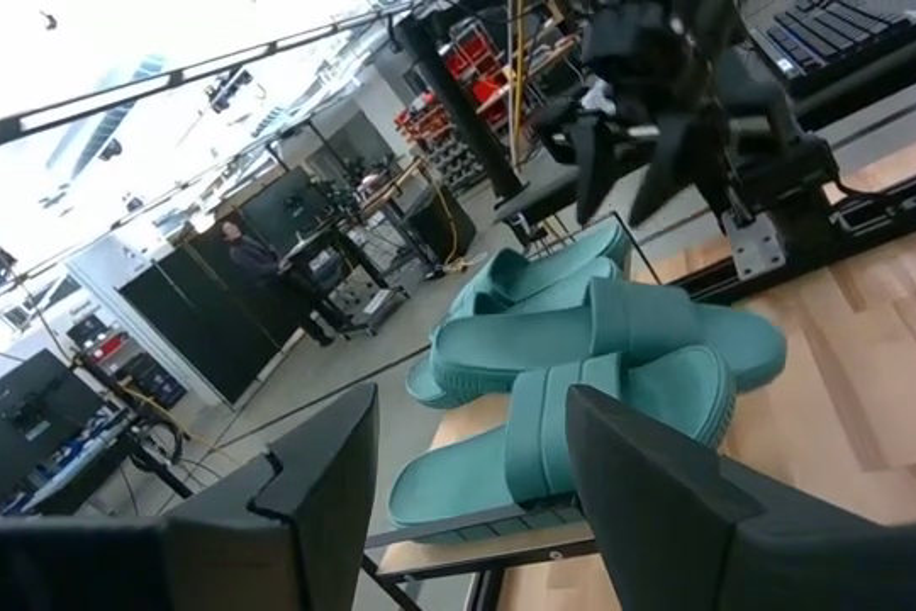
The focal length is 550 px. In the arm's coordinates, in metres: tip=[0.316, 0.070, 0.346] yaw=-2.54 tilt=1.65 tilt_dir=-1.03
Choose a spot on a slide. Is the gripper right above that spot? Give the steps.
Slide: pixel (477, 489)
Where the gripper would land: below the image
Gap right in the image ≈ -0.078 m
Gap up in the image ≈ 0.238 m
Image right, in the arm's axes = (cos(yaw), sin(yaw)) = (cos(-2.54), sin(-2.54)) = (-0.824, -0.566)
Image up, in the arm's axes = (-sin(yaw), cos(yaw)) = (0.566, -0.824)
Move = gap right × image right + gap up × image up = -0.078 × (-0.824, -0.566) + 0.238 × (0.566, -0.824) = (0.199, -0.152) m
New position = tip + move = (0.316, 0.070) + (0.199, -0.152) = (0.515, -0.082) m
Length of the move = √(0.199² + (-0.152)²) = 0.250 m
Lined up (within 0.02 m)? 0.250 ≥ 0.02, so no
